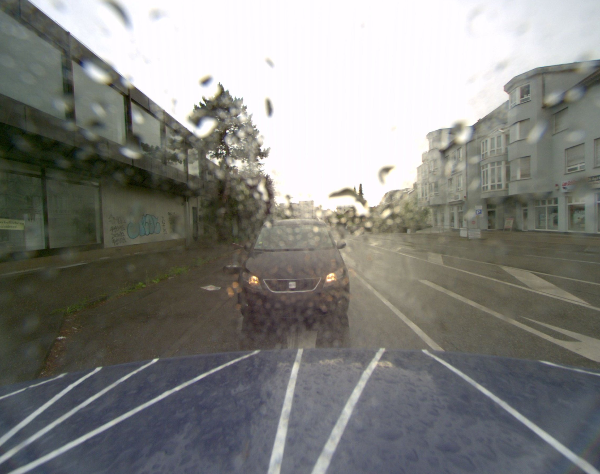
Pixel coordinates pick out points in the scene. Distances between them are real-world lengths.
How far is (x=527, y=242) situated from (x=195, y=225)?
72.1ft

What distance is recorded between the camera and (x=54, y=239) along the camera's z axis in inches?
382

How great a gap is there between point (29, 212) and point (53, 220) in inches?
101

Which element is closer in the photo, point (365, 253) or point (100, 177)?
point (100, 177)

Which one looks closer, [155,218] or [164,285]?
[164,285]

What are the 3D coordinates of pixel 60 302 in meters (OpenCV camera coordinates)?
(-5.00, 1.35, 5.14)

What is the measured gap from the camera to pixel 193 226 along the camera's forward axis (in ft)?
58.7

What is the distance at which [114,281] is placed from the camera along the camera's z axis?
6.92 metres

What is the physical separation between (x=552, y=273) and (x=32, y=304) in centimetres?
1289

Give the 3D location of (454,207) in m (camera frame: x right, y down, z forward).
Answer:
(17.58, -3.37, 27.32)

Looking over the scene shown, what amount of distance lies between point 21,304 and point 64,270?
415 cm

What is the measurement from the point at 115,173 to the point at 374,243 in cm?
1659

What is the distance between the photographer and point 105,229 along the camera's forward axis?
33.6 feet

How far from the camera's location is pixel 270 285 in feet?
11.1

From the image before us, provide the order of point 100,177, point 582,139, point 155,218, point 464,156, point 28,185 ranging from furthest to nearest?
1. point 464,156
2. point 582,139
3. point 155,218
4. point 100,177
5. point 28,185

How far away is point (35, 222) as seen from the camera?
7.63 metres

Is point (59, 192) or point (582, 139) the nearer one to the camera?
point (59, 192)

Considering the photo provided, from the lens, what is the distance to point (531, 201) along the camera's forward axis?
64.2 ft

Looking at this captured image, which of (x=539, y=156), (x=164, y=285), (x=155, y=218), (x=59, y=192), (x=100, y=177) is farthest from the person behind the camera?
(x=539, y=156)

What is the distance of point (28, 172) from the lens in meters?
7.62

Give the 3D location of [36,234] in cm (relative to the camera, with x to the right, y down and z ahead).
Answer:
(-831, -8, 768)

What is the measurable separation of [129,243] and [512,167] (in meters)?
27.1

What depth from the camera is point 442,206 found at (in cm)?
3010
